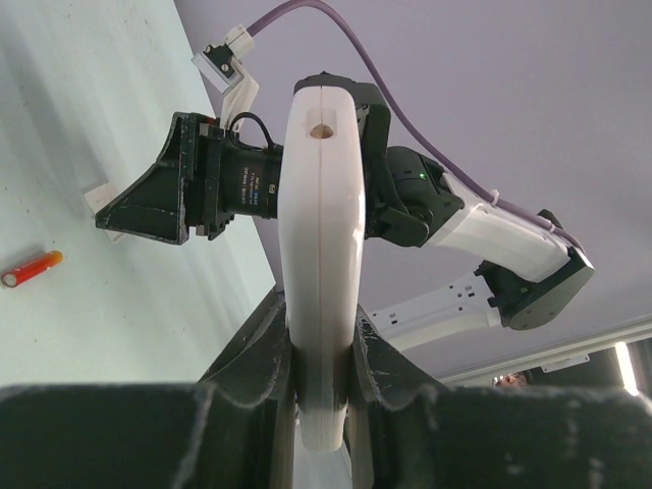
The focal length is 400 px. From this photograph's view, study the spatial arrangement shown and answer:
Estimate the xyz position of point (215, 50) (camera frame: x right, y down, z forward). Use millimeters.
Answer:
(-89, -154, 308)

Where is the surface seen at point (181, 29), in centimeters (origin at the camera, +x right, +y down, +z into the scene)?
(-27.3, -40.4, 72.9)

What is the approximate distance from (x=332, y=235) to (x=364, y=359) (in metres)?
0.030

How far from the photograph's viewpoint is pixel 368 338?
0.104 m

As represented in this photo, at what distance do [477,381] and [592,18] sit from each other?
799 mm

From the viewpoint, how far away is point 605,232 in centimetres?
80.6

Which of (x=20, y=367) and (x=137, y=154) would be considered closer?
(x=20, y=367)

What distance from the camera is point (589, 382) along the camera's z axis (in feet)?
3.292

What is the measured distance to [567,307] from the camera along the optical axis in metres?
0.843

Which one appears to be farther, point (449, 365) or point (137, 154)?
point (449, 365)

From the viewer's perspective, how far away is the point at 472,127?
0.788m

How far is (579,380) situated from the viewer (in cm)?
100.1

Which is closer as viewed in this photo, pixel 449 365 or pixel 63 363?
pixel 63 363

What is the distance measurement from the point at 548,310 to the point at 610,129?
0.507 metres

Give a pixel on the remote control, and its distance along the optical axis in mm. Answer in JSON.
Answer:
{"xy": [324, 235], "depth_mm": 82}

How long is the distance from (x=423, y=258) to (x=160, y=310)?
0.582 metres

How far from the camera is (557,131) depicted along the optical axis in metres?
0.775

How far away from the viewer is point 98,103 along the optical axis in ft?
1.305
